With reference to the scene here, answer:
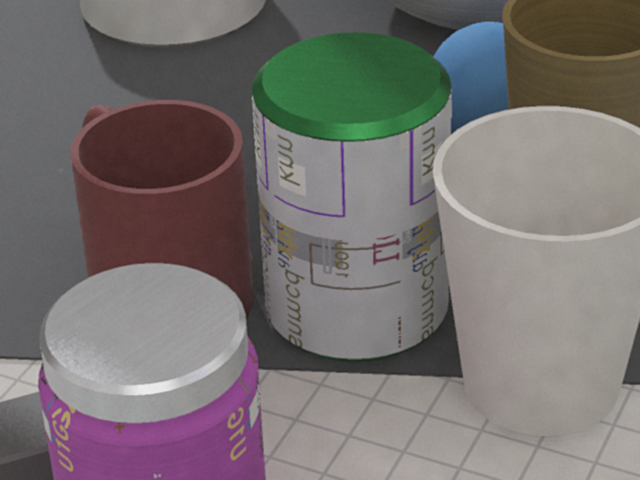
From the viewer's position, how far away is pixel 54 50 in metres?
0.878

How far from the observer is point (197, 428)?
0.522m

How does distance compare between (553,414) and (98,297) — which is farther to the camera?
(553,414)

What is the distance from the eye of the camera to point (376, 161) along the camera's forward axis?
61.3cm

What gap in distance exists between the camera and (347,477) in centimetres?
62.2

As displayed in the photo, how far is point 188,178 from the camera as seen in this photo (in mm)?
705

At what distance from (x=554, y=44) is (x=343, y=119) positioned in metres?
0.128

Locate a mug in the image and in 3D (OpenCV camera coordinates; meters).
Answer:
(169, 215), at (-0.056, -0.009, 0.641)

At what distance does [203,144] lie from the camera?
0.691 m

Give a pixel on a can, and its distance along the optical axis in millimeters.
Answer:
[352, 193], 620 millimeters

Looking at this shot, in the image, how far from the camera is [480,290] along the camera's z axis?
1.960 ft

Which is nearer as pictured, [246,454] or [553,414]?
[246,454]

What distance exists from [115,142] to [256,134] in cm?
7.7

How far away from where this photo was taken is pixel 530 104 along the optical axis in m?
0.659

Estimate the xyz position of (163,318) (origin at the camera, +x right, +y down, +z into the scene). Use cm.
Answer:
(-4.9, 2.4, 53.5)

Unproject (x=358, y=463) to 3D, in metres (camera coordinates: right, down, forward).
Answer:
(0.014, 0.082, 0.628)

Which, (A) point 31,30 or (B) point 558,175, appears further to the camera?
(A) point 31,30

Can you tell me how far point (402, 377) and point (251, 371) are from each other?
0.136 metres

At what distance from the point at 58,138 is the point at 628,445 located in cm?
32.2
